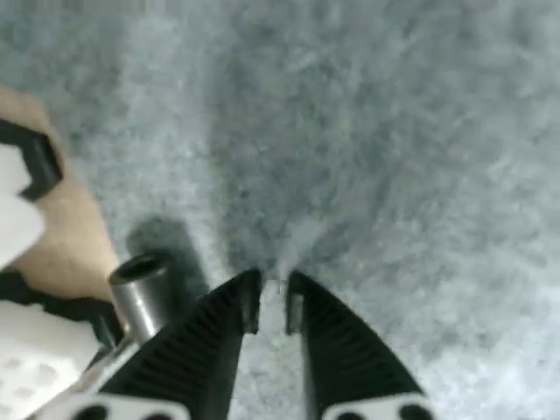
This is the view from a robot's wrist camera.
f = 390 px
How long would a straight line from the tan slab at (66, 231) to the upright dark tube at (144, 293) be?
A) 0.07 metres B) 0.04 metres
B
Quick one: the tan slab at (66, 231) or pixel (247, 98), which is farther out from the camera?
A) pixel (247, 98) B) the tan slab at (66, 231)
B
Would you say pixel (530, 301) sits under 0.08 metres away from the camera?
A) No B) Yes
A
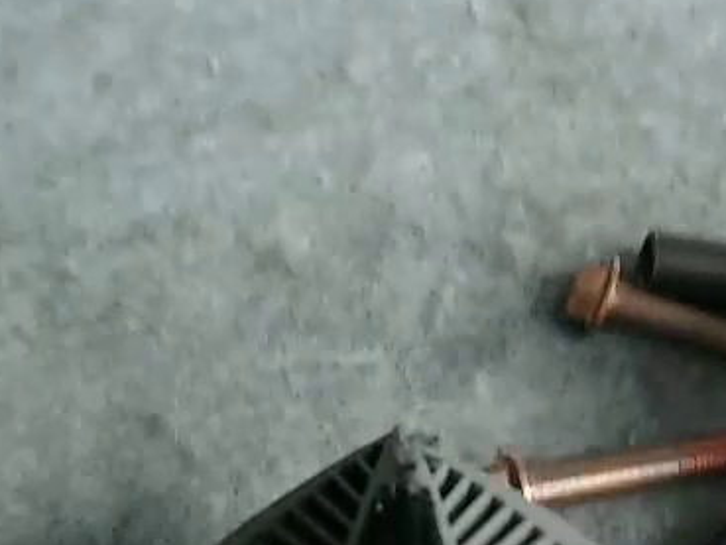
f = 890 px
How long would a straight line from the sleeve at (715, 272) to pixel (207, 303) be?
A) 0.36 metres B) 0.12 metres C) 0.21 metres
B
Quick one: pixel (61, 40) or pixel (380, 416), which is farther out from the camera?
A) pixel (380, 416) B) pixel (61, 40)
B
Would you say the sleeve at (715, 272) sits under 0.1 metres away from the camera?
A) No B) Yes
A
